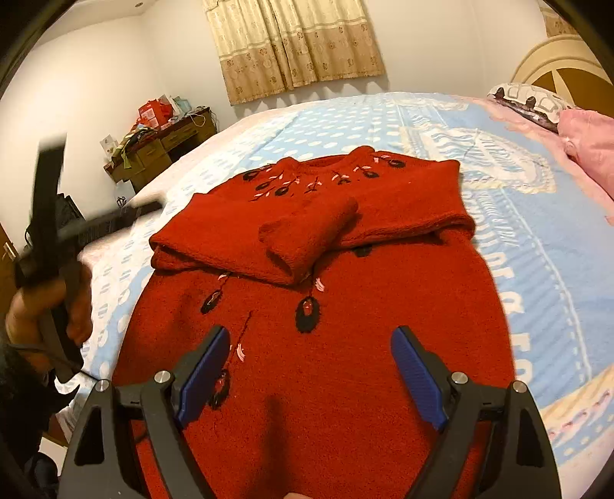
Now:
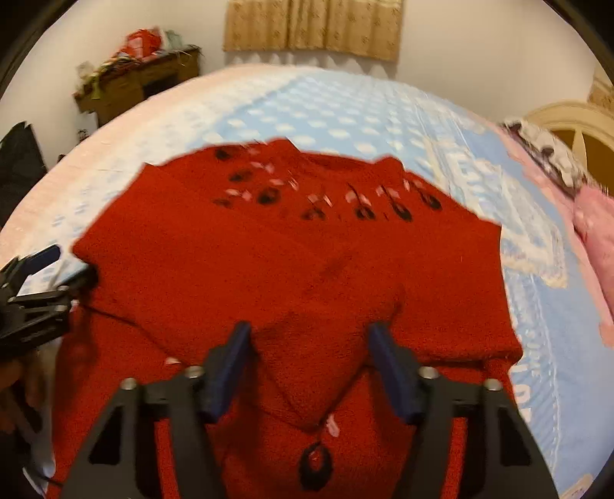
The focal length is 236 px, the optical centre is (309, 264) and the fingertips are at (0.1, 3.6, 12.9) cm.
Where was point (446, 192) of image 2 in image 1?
[412, 156]
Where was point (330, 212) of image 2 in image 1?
[320, 187]
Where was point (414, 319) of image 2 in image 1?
[372, 219]
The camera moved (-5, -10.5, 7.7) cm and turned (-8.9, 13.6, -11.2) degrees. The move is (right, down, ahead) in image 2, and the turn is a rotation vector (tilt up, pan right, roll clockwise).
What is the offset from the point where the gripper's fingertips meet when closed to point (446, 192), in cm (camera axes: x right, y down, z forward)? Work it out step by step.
In image 1: (412, 156)
Lens distortion: large, but it mostly cancels out here
Without the rotation = (412, 156) rotated by (8.9, -13.6, 11.2) degrees = (378, 137)
Parallax in x = 378 - 446 = -68 px
Pixels from centre = 378 - 309 = 69 px
Depth = (focal length · move right - pixels from centre · move ahead) / parallax = (236 · (-5) - 69 · 7.7) / (-68) = (-1180 - 531.3) / (-68) = -1711.3 / (-68) = 25.2 cm
Right of the camera ≈ 17.3 cm
Down from the camera ≈ -9.1 cm
Offset = (right, down, depth) - fingertips = (17.3, -9.1, 25.2) - (0.1, 3.6, 12.9) = (17.2, -12.7, 12.3) cm
Between the fingers? no
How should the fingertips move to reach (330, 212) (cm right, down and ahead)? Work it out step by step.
In image 1: (320, 187)
Lens distortion: small
Without the rotation = (320, 187) rotated by (8.9, -13.6, 11.2) degrees = (282, 141)
Parallax in y = 141 - 212 = -71 px
Pixels from centre = 141 - 264 = -123 px
Depth = (focal length · move down - pixels from centre · move ahead) / parallax = (236 · (-10.5) - (-123) · 7.7) / (-71) = (-2478 - (-947.1)) / (-71) = -1530.9 / (-71) = 21.6 cm
Right of the camera ≈ 1.9 cm
Down from the camera ≈ -4.9 cm
Offset = (right, down, depth) - fingertips = (1.9, -4.9, 21.6) - (0.1, 3.6, 12.9) = (1.8, -8.5, 8.7) cm
Between the fingers? no
